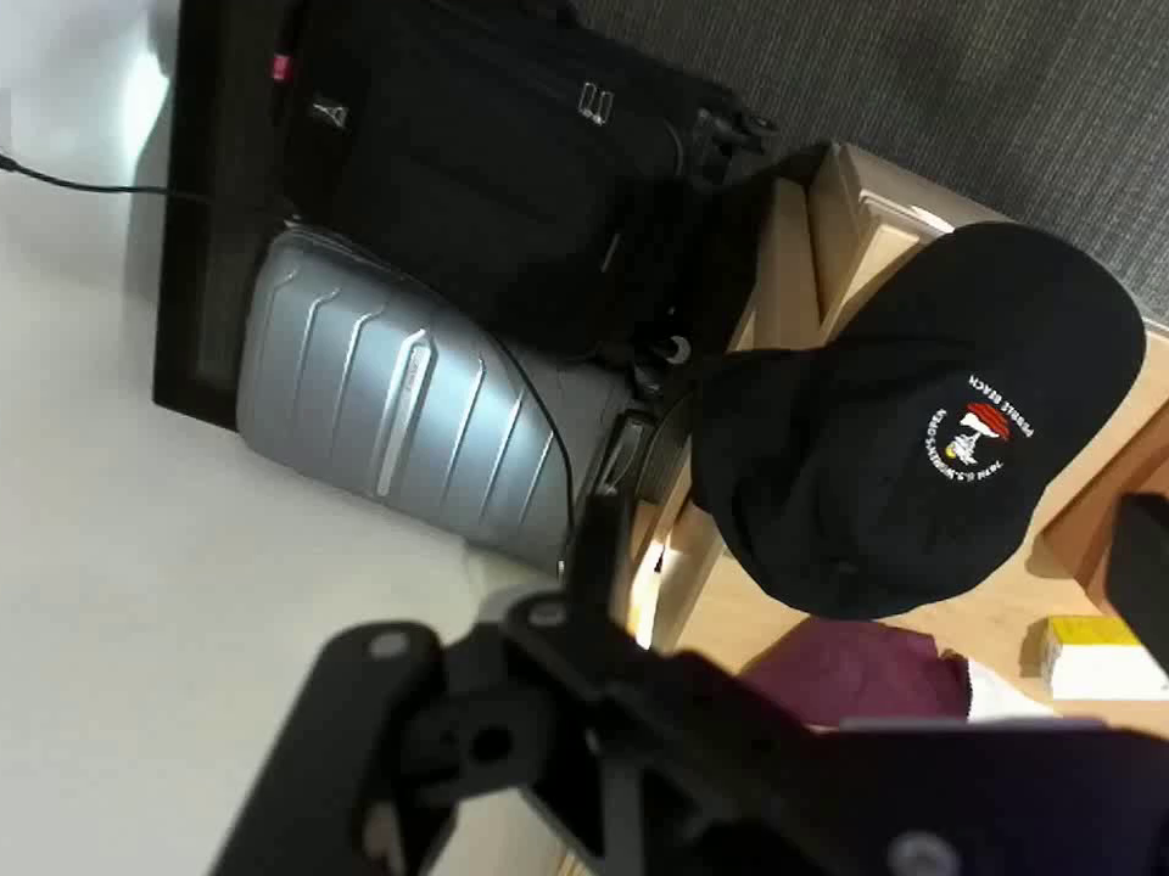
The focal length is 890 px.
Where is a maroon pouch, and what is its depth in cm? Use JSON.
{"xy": [861, 674], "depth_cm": 63.9}
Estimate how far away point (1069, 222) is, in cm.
125.7
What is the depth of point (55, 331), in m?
1.105
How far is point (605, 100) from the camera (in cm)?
99.6
